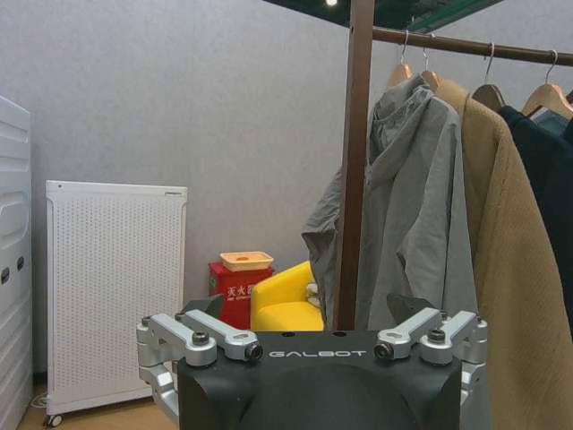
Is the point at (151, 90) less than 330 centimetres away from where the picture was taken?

Yes.

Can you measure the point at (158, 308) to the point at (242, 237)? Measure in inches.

Close to 29.6 inches.

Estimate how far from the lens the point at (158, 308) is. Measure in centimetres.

Roughly 160.8 centimetres.

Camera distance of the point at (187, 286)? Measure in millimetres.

I'd estimate 2091 millimetres.

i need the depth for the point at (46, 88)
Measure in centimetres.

Its depth is about 167.0 centimetres.

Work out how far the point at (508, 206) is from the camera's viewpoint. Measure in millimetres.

The point at (508, 206) sits about 486 millimetres away.

